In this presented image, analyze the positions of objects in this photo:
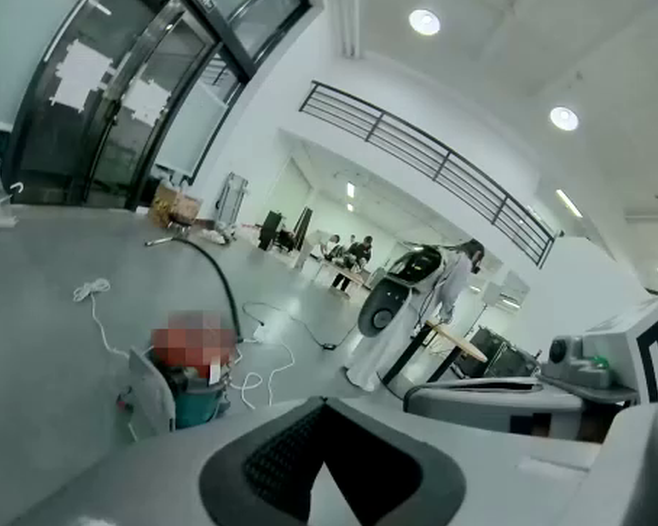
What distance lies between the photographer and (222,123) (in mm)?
3042

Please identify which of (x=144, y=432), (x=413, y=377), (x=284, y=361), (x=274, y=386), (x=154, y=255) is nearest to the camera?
(x=144, y=432)

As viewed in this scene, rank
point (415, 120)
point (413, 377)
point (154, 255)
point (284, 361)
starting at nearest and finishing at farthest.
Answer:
point (284, 361), point (154, 255), point (413, 377), point (415, 120)

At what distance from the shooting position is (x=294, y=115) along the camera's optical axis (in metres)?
4.170

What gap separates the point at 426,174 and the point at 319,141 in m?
2.170

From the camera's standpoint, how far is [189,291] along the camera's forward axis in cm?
152.8

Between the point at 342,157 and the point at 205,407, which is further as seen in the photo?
the point at 342,157

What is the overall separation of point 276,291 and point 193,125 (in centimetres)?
266.9

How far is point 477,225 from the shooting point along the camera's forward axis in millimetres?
3955

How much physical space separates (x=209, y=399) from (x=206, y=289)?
1347mm

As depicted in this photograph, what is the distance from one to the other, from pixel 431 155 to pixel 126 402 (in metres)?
5.100

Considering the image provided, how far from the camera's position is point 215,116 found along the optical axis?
113.95 inches

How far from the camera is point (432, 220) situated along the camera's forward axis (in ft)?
15.228

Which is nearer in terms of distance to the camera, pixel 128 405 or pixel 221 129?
pixel 128 405

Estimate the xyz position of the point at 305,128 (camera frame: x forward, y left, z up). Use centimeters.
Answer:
(417.2, 46.1, 275.0)

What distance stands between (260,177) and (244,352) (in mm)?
4184

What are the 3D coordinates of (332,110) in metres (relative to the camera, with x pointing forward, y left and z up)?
(4.131, -0.091, 3.131)

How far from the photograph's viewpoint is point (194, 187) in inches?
123.07

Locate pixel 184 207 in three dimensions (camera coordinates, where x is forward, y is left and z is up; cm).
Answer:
(268.2, 195.9, 80.8)

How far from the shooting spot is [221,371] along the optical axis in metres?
0.607

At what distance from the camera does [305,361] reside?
1.542 meters

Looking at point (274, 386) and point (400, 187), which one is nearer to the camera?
point (274, 386)

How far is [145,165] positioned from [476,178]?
17.637 feet
